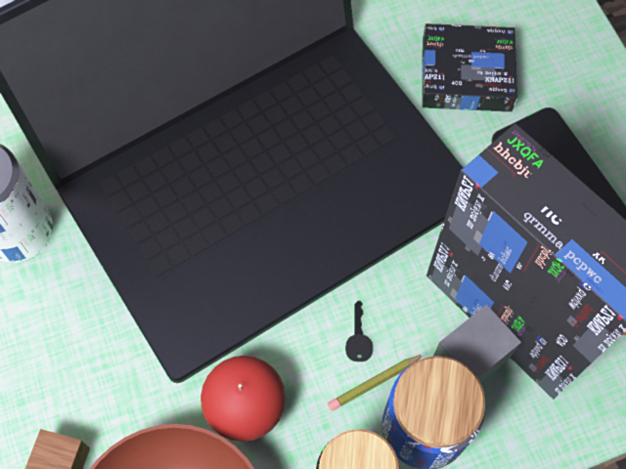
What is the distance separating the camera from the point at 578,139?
36.77 inches

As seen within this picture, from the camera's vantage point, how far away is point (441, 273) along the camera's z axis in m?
0.841

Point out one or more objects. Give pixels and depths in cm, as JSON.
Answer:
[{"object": "block", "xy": [480, 343], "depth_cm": 79.2}, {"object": "jar", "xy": [433, 412], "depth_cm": 72.5}]

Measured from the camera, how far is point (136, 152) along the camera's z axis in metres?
0.912

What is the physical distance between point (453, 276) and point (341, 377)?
132mm

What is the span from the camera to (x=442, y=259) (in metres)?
0.818

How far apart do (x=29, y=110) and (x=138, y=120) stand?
0.364 ft

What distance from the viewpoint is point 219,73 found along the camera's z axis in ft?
2.983

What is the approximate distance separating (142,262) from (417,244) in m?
0.253

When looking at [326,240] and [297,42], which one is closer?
[326,240]

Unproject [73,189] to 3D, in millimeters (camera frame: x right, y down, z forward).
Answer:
(-224, -43, 897)

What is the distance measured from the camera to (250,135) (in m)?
0.919

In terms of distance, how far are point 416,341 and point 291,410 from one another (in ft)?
0.416

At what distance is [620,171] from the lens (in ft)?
3.020

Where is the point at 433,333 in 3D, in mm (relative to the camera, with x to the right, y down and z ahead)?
(108, 89, 857)

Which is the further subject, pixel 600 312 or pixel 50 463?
pixel 50 463

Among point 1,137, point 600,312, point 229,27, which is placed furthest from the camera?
point 1,137

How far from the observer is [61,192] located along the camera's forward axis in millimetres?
896
